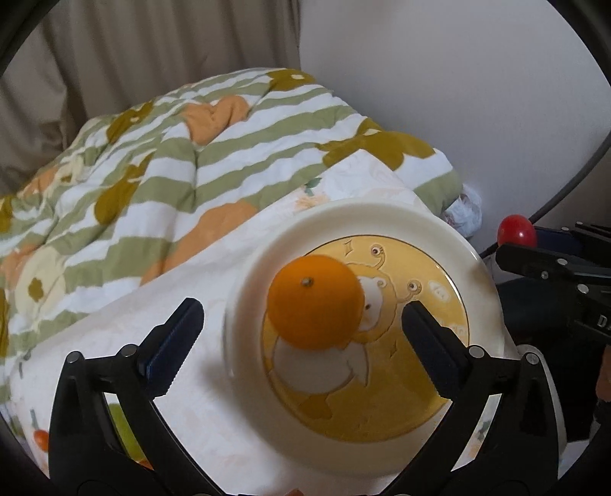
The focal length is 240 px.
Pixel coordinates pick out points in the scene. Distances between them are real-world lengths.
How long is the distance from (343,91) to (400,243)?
87.7 centimetres

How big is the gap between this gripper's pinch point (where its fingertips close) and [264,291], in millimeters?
36

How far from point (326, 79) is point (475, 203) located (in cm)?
78.6

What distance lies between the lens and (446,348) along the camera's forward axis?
6.7 cm

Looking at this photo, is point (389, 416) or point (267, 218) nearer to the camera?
point (389, 416)

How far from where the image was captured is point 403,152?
38.0 centimetres

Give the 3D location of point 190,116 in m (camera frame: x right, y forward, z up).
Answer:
(-0.317, 0.548, 0.330)

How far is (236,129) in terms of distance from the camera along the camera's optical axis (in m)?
0.59

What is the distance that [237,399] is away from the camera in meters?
0.10

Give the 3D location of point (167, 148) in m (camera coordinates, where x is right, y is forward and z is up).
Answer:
(-0.325, 0.467, 0.205)

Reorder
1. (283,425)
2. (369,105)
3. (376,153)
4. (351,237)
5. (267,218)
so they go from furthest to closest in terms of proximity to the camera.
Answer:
(369,105), (376,153), (267,218), (351,237), (283,425)

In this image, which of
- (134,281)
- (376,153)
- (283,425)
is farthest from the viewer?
(376,153)

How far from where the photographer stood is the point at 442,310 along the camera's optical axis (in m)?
0.16

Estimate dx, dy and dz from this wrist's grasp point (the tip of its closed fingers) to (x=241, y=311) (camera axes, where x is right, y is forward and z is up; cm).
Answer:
(-3.8, 0.6, -1.4)

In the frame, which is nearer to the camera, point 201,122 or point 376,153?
point 376,153

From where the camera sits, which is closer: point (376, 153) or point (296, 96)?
point (376, 153)

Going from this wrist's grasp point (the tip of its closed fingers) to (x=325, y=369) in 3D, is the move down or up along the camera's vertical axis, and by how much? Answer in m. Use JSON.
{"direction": "down", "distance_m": 0.056}

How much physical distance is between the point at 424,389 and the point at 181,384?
7.03 inches

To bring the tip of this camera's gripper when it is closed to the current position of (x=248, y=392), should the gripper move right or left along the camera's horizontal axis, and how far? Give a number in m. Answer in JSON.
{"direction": "left", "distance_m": 0.031}

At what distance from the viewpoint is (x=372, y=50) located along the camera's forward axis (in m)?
0.58

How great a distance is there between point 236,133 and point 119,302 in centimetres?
53.1

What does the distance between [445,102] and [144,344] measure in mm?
736

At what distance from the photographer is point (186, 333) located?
0.09 metres

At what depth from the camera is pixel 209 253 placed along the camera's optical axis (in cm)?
21.2

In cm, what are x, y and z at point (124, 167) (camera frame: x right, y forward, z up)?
(-49.8, 49.5, 18.6)

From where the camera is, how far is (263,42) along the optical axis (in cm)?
89.2

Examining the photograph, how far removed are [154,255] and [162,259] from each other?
0.053 ft
